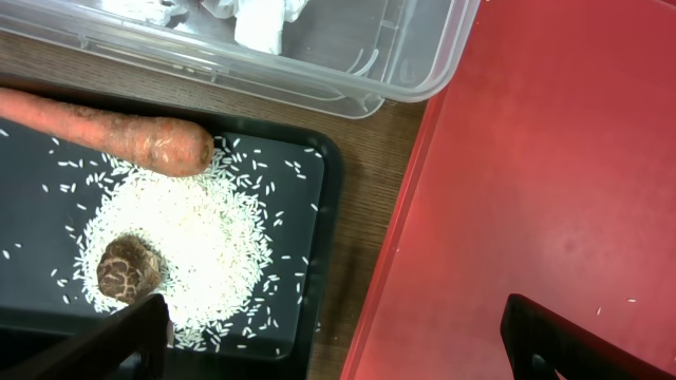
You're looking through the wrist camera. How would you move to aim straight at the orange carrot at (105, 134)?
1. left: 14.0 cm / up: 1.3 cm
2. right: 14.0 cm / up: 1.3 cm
1.

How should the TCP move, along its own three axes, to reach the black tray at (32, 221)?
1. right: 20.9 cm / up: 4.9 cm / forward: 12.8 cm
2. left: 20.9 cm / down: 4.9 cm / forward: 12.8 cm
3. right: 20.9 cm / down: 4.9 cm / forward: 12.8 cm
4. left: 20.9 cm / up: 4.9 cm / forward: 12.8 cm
2.

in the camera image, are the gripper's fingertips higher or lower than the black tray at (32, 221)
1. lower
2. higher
1.

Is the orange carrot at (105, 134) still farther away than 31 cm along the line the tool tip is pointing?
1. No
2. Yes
1.

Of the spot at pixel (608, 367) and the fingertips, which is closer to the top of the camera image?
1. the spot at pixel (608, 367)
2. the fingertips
2.

